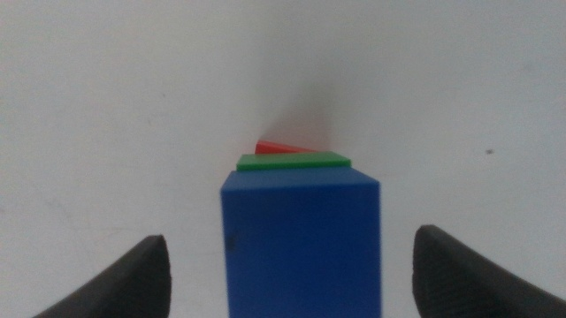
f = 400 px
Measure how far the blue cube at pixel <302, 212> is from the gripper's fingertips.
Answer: around 5.3 centimetres
